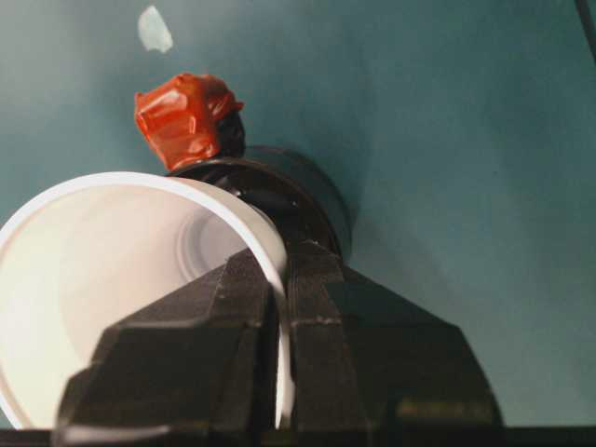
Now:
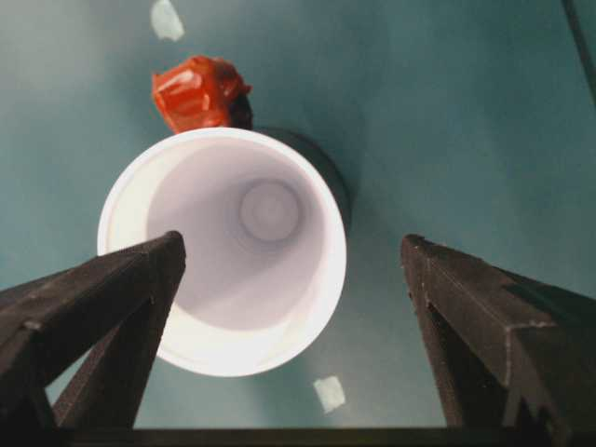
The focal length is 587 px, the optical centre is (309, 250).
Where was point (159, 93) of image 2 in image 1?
[141, 115]
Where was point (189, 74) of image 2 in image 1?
[174, 95]
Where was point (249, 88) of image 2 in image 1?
[240, 104]
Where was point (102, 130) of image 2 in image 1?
[87, 147]
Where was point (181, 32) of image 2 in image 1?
[169, 43]
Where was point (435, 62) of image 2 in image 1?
[441, 75]
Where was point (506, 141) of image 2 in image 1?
[516, 158]
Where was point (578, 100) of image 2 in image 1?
[595, 114]
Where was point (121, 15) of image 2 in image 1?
[105, 25]
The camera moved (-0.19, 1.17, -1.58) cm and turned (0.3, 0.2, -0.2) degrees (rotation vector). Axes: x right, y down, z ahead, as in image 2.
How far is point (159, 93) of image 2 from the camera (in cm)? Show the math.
In image 1: (141, 115)
Lens distortion: small
Corrected for the turn = (141, 115) rotated by (-0.3, -0.2, 0.2) degrees = (139, 118)
Disparity in y = 118 − 93 = 25 px
Pixels from centre = 118 − 250 = -132 px
Depth = (focal length × move down − pixels from centre × move ahead) / disparity = (587 × 1.17 − (-132) × (-1.58)) / 25 = (686.79 − 208.56) / 25 = 478.23 / 25 = 19.1 cm
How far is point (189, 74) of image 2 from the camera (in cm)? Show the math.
In image 1: (174, 95)
Lens distortion: small
Corrected for the turn = (174, 95) rotated by (-0.3, -0.2, 0.2) degrees = (173, 98)
Disparity in y = 98 − 74 = 24 px
Pixels from centre = 98 − 250 = -152 px
Depth = (focal length × move down − pixels from centre × move ahead) / disparity = (587 × 1.17 − (-152) × (-1.58)) / 24 = (686.79 − 240.16) / 24 = 446.63 / 24 = 18.6 cm
